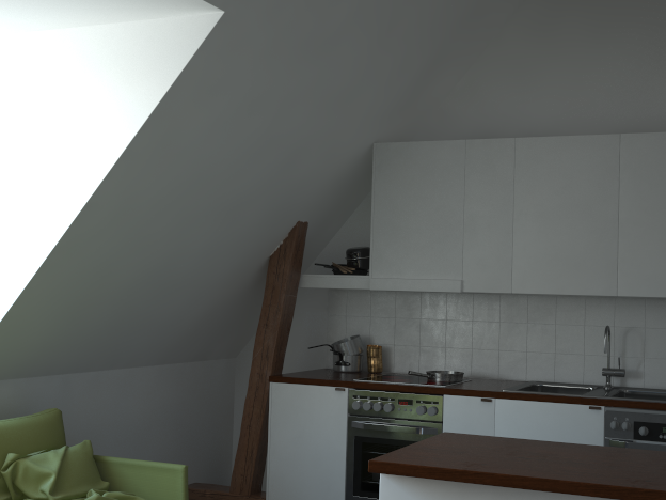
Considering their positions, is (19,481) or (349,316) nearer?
(19,481)

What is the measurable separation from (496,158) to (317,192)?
3.64 ft

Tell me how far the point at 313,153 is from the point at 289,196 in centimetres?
32

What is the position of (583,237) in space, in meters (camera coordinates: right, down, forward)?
(1.41, -0.07, 5.26)

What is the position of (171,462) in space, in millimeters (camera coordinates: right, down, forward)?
(-1021, 1342, 6054)

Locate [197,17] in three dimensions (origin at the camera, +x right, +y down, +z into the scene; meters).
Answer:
(-0.57, -0.98, 4.03)

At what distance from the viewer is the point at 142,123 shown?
13.5 feet

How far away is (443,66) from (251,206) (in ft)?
4.97

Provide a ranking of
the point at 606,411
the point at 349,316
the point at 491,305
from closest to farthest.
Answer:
1. the point at 606,411
2. the point at 491,305
3. the point at 349,316

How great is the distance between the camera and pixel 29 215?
172 inches

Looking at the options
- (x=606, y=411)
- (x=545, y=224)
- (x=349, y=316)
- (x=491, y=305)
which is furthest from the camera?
(x=349, y=316)

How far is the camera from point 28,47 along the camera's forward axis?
443 cm

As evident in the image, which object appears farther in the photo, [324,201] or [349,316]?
[349,316]

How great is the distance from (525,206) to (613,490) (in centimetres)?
298

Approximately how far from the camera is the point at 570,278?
5275 millimetres

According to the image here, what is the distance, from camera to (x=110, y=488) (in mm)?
4616

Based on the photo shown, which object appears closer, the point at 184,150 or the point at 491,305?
the point at 184,150

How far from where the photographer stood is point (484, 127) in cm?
603

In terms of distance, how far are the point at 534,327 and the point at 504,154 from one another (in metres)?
1.12

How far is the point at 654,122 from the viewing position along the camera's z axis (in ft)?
18.2

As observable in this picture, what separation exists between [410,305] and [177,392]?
5.24 feet

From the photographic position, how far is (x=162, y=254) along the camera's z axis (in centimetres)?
502

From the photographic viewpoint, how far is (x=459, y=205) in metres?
5.59
